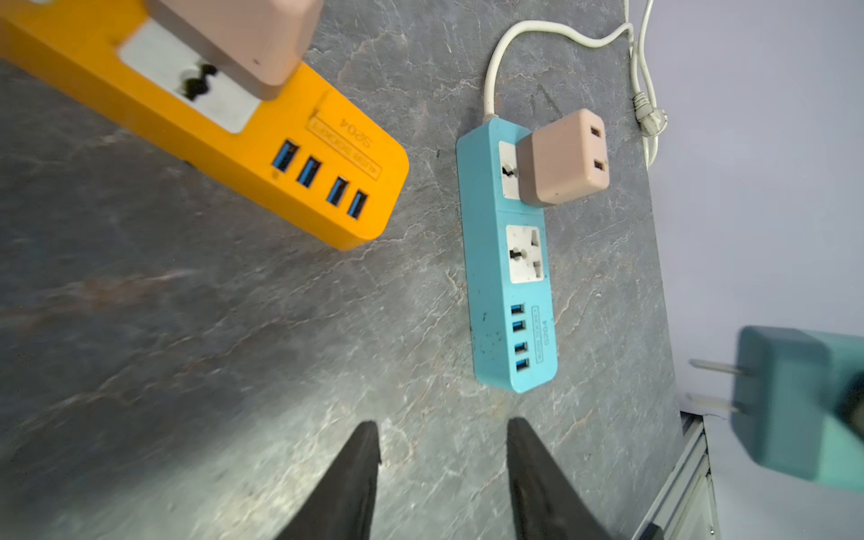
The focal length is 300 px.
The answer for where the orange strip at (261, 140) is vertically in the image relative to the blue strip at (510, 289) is up.
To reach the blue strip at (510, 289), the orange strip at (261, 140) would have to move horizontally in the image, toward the right.
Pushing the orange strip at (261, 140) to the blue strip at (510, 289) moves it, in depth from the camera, farther
